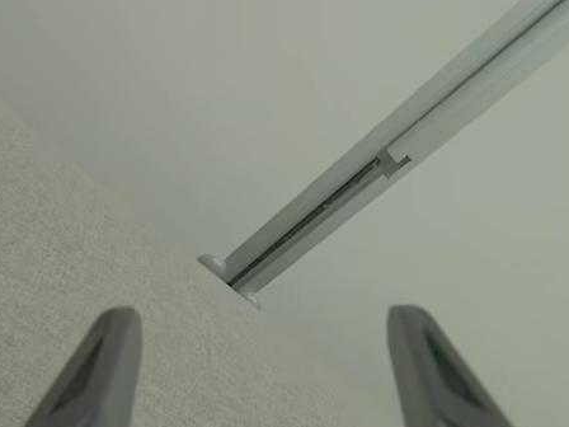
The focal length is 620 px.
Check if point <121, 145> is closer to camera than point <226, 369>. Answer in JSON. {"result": false}
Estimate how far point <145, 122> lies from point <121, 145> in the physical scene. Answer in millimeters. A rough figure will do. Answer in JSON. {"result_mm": 41}
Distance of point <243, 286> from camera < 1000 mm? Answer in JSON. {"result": true}
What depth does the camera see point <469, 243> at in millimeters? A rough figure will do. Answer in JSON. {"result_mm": 781}
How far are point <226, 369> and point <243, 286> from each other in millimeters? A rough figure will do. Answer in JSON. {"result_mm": 439}
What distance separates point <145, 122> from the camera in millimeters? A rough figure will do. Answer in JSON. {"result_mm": 717}
